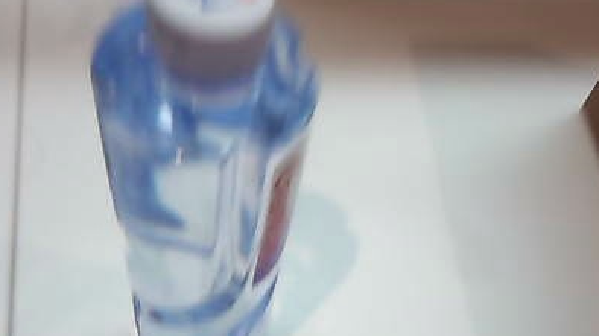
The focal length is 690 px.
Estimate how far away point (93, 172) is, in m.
0.40
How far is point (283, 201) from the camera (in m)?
0.21
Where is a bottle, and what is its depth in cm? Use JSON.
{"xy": [204, 87], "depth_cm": 16.4}
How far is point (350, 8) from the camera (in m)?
0.50
